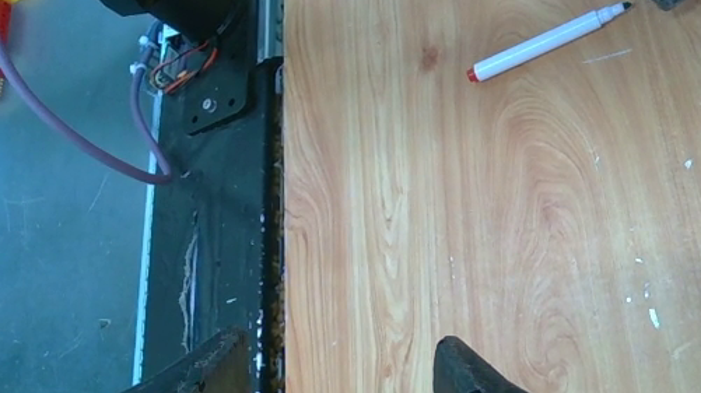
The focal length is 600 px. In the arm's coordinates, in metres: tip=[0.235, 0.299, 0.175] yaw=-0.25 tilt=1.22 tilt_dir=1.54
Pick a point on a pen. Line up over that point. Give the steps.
Pen: pixel (528, 51)
Where the gripper would land: (535, 391)
Offset right in the image ≈ 0.013 m
Offset up in the image ≈ 0.177 m
Image right, in the arm's axes = (cos(yaw), sin(yaw)) = (cos(-0.25), sin(-0.25)) = (0.969, -0.247)
Image up, in the arm's axes = (-sin(yaw), cos(yaw)) = (0.247, 0.969)
Move = offset right × image right + offset up × image up = 0.013 × (0.969, -0.247) + 0.177 × (0.247, 0.969) = (0.056, 0.168) m
New position = tip + move = (0.235, 0.299) + (0.056, 0.168) = (0.291, 0.467) m
Distance to move = √(0.056² + 0.168²) = 0.177 m
Lined up before moving (within 0.02 m)? 0.177 ≥ 0.02, so no
